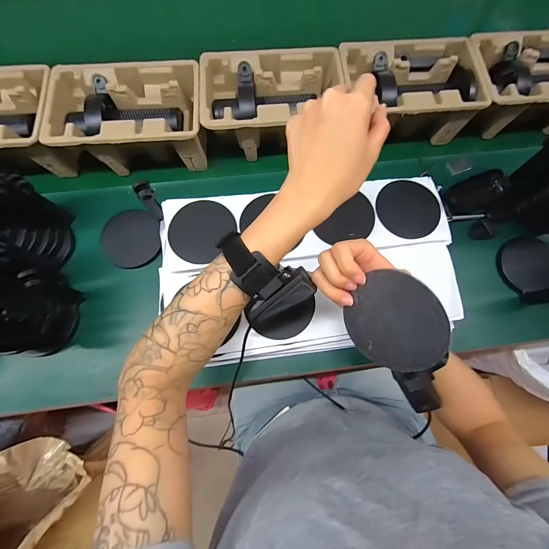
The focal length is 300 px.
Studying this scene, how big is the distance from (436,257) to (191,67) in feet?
1.598

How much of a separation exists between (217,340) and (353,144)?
0.691ft

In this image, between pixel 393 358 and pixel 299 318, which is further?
pixel 299 318

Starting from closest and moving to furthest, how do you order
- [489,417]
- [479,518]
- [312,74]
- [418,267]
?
[479,518] < [489,417] < [418,267] < [312,74]

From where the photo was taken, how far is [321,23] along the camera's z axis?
949mm

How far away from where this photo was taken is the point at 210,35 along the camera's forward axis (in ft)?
3.275

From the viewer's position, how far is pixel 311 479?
0.885ft

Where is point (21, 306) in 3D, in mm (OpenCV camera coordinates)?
(-324, 40, 404)

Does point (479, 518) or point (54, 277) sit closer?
point (479, 518)

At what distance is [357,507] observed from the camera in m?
0.240

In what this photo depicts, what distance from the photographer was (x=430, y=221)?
417mm

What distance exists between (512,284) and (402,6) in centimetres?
88.8

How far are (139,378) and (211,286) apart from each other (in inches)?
4.17

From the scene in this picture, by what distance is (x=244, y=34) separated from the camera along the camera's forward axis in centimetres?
100.5

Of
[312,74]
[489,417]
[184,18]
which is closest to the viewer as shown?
[489,417]

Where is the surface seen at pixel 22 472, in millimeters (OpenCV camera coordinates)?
(-538, 424, 684)

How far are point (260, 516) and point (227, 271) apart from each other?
0.654 feet

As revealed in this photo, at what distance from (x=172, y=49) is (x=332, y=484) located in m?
1.280

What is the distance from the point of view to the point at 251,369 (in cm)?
76.2

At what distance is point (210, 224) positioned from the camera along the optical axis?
1.418ft

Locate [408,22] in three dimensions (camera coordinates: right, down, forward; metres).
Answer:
(0.403, -0.757, 0.837)

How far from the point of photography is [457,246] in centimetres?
49.5

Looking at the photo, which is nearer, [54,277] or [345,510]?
[345,510]
